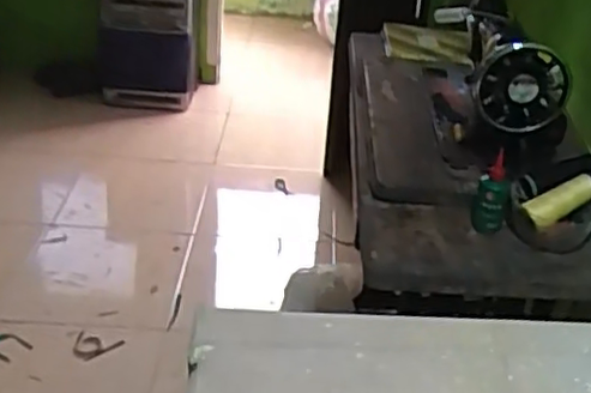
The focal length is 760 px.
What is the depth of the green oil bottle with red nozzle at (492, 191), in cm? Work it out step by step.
Edges: (502, 148), (482, 234)
Real size ≈ 11.9 cm
Apparent size = sqrt((502 - 482)^2 + (234 - 148)^2) = 88 px
Distance from the camera = focal length * real size / apparent size = 760 * 11.9 / 88 = 102.8 cm
